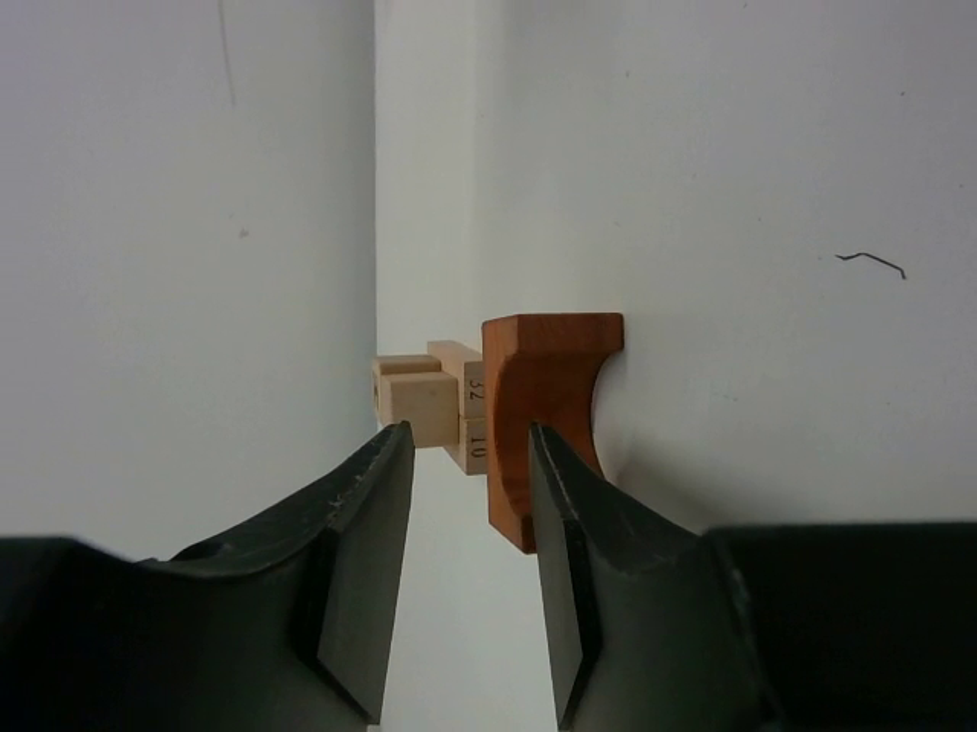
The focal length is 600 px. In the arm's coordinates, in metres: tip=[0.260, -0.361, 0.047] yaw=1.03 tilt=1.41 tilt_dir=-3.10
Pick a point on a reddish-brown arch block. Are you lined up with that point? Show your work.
Reddish-brown arch block: at (559, 382)
Going straight down, the gripper lands at: (610, 438)
Gap right in the image ≈ -0.005 m
Gap up in the image ≈ 0.016 m
Image right, in the arm's axes = (cos(yaw), sin(yaw)) = (cos(1.03), sin(1.03)) = (0.515, 0.857)
Image up, in the arm's axes = (-sin(yaw), cos(yaw)) = (-0.857, 0.515)
Move = gap right × image right + gap up × image up = -0.005 × (0.515, 0.857) + 0.016 × (-0.857, 0.515) = (-0.016, 0.004) m
Goal = tip + move = (0.260, -0.361) + (-0.016, 0.004) = (0.244, -0.357) m
Distance to move = √((-0.016)² + 0.004²) = 0.016 m
Lined up (within 0.02 m)? 0.016 < 0.02, so yes
